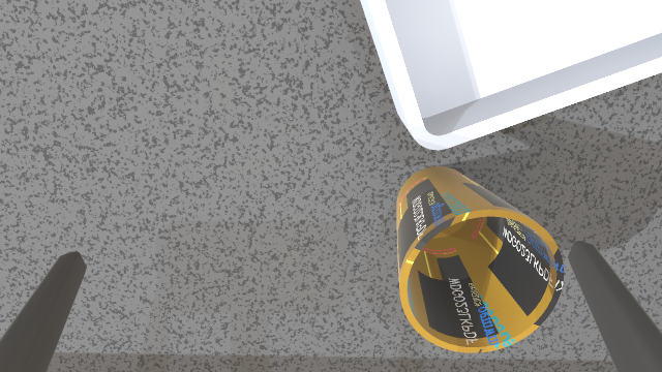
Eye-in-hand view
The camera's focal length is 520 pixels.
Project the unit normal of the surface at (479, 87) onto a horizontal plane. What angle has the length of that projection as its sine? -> 0 degrees
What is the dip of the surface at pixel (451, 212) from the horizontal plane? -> 85 degrees
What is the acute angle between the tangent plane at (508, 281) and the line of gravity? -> 7 degrees
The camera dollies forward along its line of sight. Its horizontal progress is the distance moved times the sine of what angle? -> 20 degrees
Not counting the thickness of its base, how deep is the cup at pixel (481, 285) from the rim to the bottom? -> 5.8 centimetres
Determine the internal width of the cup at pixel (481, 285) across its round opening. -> 4.2 centimetres
